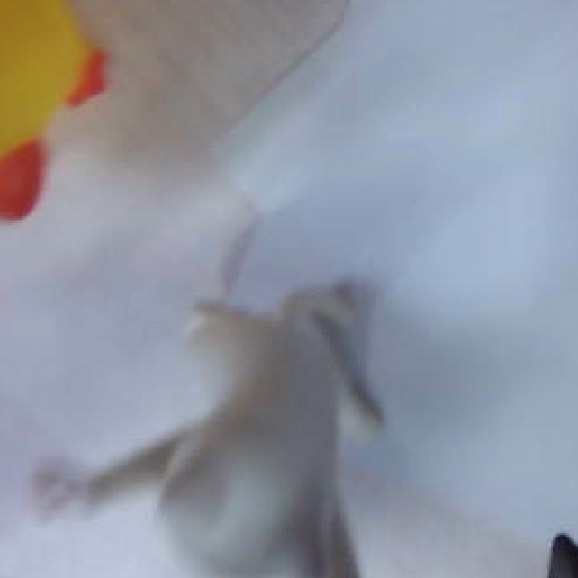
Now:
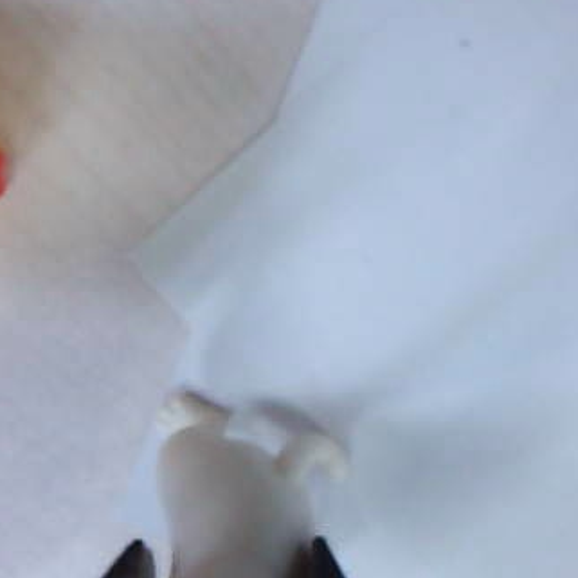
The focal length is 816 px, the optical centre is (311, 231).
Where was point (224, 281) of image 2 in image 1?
[292, 171]
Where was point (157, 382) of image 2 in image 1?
[232, 263]
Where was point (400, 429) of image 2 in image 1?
[448, 309]
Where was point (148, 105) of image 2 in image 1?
[230, 11]
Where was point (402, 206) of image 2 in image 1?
[453, 101]
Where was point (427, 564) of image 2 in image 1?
[470, 435]
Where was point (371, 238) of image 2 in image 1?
[425, 132]
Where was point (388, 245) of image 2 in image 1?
[439, 138]
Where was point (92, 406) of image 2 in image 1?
[175, 284]
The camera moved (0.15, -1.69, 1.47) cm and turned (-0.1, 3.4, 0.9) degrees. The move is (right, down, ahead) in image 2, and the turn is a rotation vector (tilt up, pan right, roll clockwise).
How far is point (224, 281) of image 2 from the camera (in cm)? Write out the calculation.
Match in image 1: (292, 171)
Lens distortion: small
Without the rotation = (292, 171) rotated by (0.1, -3.4, -0.9) degrees = (242, 170)
Parallax in y = 170 - 281 = -111 px
Pixels from centre = 170 - 231 = -61 px
Depth = (focal length * move down - pixels from centre * move ahead) / parallax = (816 * (-1.69) - (-61) * 1.47) / (-111) = (-1379.04 - (-89.67)) / (-111) = -1289.37 / (-111) = 11.6 cm
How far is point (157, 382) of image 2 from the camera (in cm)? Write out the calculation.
Match in image 1: (232, 263)
Lens distortion: small
Without the rotation = (232, 263) rotated by (0.1, -3.4, -0.9) degrees = (183, 263)
Parallax in y = 263 - 382 = -119 px
Pixels from centre = 263 - 231 = 32 px
Depth = (focal length * move down - pixels from centre * move ahead) / parallax = (816 * (-1.69) - 32 * 1.47) / (-119) = (-1379.04 - 47.04) / (-119) = -1426.08 / (-119) = 12.0 cm
